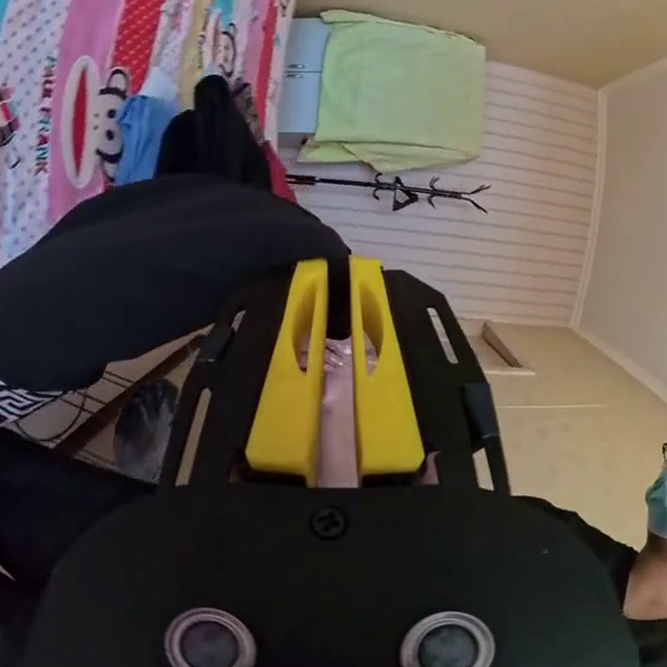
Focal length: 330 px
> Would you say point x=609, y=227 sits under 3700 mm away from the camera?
yep
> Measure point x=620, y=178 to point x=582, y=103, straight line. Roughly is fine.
Straight line: 69 cm.
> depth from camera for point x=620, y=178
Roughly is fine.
Roughly 167 cm from the viewpoint.
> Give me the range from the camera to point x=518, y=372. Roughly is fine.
Its depth is about 175 cm.
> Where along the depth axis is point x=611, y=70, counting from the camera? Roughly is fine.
Around 128 cm.
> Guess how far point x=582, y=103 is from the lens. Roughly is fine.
Estimated at 170 cm.
